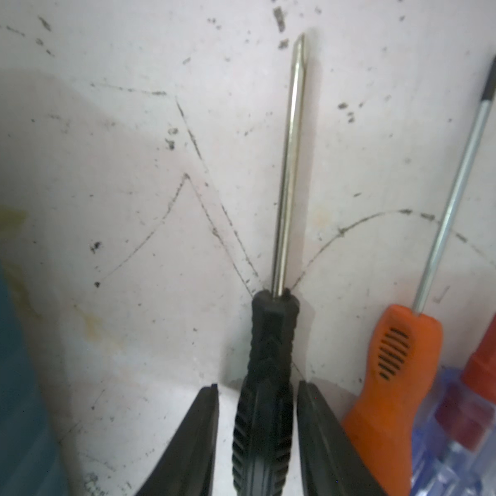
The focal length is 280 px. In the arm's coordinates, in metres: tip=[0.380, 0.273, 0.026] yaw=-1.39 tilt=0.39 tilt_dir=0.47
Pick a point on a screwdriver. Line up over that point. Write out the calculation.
Screwdriver: at (408, 335)
Spot straight below the gripper: (256, 402)
Gap right in the image: about 0.047 m
Gap up in the image: about 0.027 m
Image right, in the arm's axes = (cos(yaw), sin(yaw)) = (cos(-1.39), sin(-1.39)) = (0.180, -0.984)
Image up, in the arm's axes = (-sin(yaw), cos(yaw)) = (0.984, 0.180)
Move = gap right * image right + gap up * image up = 0.047 * (0.180, -0.984) + 0.027 * (0.984, 0.180) = (0.035, -0.041) m
Goal = tip + move = (0.380, 0.273) + (0.035, -0.041) = (0.415, 0.232) m
Length of the move = sqrt(0.035^2 + (-0.041)^2) = 0.054 m
Already lined up (within 0.02 m)? 0.054 >= 0.02, so no
